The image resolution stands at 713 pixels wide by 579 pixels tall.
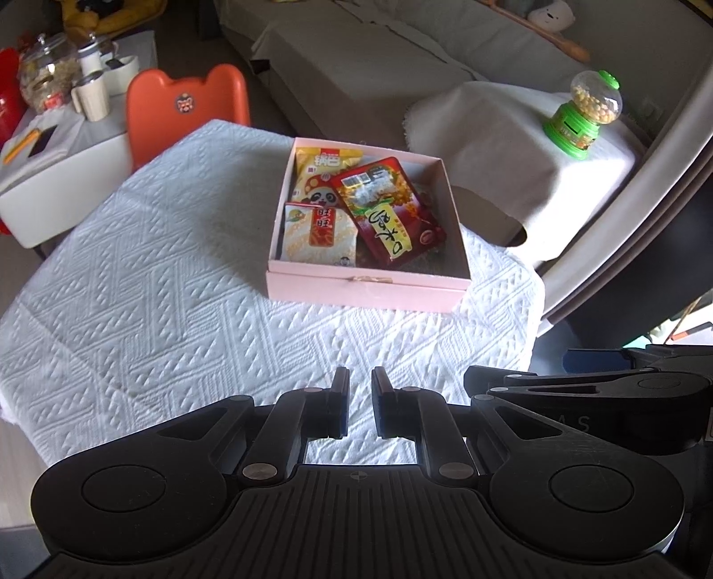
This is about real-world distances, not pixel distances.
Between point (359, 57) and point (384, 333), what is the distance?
991mm

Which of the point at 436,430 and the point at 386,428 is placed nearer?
the point at 436,430

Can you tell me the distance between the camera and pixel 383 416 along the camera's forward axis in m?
0.106

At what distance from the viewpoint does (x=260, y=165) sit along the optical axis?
440 millimetres

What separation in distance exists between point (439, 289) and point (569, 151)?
1.090 feet

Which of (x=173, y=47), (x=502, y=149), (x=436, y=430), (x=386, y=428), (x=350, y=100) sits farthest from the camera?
(x=173, y=47)

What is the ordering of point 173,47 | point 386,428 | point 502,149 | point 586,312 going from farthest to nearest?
point 173,47
point 586,312
point 502,149
point 386,428

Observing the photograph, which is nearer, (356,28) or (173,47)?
(356,28)

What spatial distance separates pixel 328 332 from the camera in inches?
13.26

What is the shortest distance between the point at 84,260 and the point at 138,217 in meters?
0.094

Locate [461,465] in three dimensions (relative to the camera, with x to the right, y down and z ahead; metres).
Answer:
(0.022, 0.037, 0.062)

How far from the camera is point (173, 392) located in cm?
27.5

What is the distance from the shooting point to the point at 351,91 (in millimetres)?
777

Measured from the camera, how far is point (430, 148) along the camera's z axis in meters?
0.597

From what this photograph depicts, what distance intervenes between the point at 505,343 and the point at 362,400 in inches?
7.16

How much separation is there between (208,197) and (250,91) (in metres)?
1.371

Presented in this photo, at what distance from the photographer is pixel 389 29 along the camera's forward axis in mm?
1123

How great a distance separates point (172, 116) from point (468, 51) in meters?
1.077

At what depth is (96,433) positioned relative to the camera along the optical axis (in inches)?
9.18

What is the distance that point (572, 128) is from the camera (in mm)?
374

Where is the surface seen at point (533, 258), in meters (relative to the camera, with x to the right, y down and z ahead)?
(0.389, -0.080, 0.664)

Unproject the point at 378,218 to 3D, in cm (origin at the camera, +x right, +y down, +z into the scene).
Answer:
(2.2, -8.3, 35.9)

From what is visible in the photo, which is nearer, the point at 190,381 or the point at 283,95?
the point at 190,381
